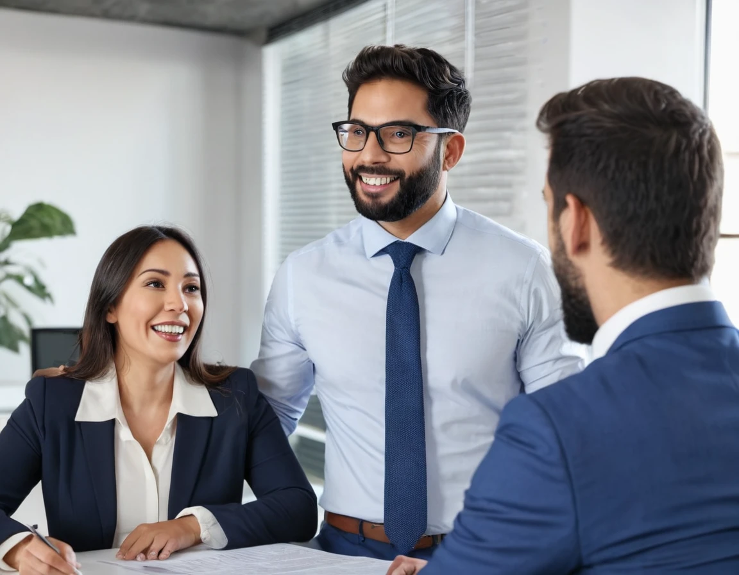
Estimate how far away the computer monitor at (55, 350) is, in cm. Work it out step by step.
Opposite edges: (30, 349), (79, 349)
Real span ≈ 21.7 cm
Span in pixels = 79 − 30 = 49 px
Focal length ≈ 860 px
Depth = focal length × real span / span in pixels = 860 × 21.7 / 49 = 380.9 cm
